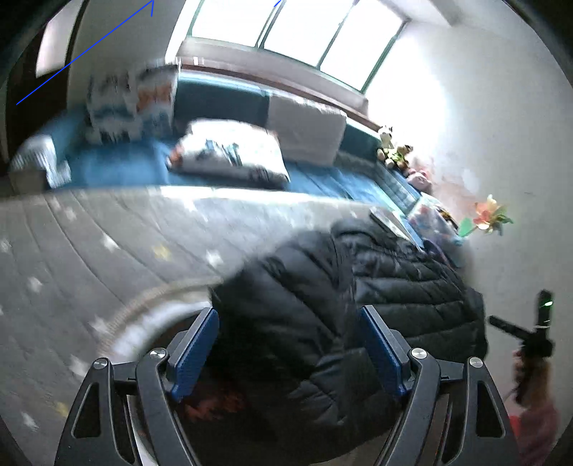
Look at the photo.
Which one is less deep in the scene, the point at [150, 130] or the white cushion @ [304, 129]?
The point at [150, 130] sits closer.
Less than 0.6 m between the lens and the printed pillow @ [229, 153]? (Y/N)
N.
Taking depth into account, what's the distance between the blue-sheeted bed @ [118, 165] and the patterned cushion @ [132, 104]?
0.432 m or so.
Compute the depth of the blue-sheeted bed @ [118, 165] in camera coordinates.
It's about 0.784 m away.
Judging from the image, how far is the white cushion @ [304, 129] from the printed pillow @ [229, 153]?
Looks like 0.637 m.
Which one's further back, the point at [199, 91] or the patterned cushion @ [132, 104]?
The point at [199, 91] is the farther one.
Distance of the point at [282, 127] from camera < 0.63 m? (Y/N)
N.
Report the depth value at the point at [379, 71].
Approximately 1.845 m.
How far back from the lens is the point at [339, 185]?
It's about 1.439 m away.
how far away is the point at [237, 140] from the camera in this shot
It's roughly 1.063 m from the lens.
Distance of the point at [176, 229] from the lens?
It's roughly 0.318 m from the lens.
